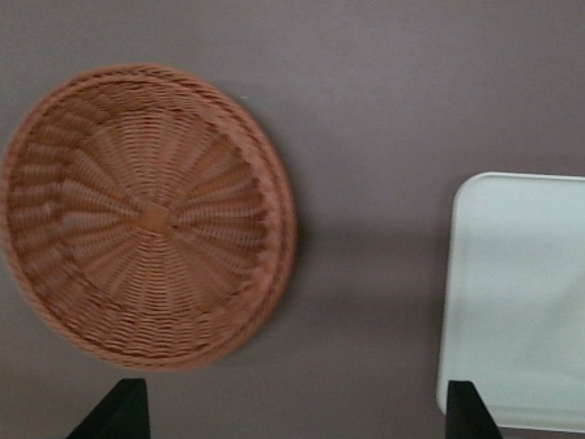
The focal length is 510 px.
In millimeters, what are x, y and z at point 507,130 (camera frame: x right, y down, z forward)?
(207, -86, 471)

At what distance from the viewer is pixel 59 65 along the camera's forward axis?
1.756 ft

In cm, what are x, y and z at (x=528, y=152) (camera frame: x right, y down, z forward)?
(22.8, -6.5, 47.1)

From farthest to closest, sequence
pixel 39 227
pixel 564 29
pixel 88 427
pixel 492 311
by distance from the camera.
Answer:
1. pixel 39 227
2. pixel 492 311
3. pixel 564 29
4. pixel 88 427

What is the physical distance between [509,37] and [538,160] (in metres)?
0.119

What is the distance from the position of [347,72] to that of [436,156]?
11.8cm

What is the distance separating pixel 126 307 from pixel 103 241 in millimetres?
74

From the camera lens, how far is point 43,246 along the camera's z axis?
0.541 m

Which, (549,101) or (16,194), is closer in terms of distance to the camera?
(549,101)

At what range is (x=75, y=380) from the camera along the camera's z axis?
594 mm

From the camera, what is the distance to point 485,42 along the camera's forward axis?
46.2 centimetres

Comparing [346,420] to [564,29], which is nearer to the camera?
[564,29]

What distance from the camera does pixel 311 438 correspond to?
55.8 centimetres

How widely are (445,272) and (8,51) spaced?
49.8 centimetres

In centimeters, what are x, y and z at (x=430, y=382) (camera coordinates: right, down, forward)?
(14.7, 17.3, 52.5)

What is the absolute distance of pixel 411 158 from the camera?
0.491m

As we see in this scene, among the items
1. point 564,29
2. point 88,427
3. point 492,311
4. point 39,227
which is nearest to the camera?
point 88,427

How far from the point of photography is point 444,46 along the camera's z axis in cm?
46.9

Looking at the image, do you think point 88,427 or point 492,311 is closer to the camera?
point 88,427

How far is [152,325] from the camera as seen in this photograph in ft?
1.788

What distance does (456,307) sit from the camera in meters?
0.506

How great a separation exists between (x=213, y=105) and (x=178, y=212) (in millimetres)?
124

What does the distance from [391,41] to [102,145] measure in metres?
0.304
